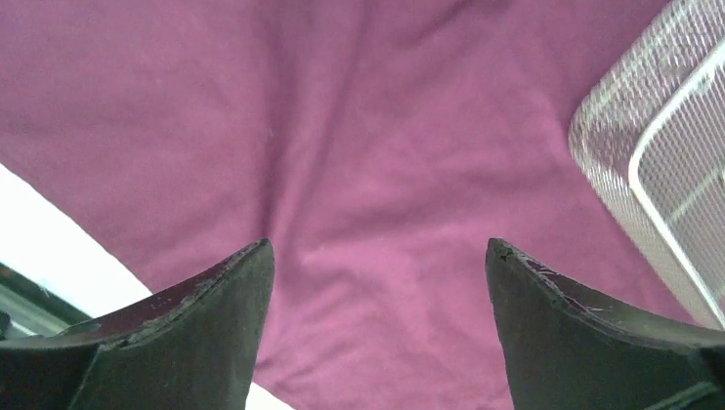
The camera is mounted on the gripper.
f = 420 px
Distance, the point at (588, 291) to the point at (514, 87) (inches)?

roughly 8.0 inches

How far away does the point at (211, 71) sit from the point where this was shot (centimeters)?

roughly 21.3 centimeters

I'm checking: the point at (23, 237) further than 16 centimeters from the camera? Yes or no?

yes

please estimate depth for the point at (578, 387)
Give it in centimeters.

roughly 7.8 centimeters

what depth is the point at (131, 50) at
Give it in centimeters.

roughly 20.0 centimeters

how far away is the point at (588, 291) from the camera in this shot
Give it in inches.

roughly 3.7 inches

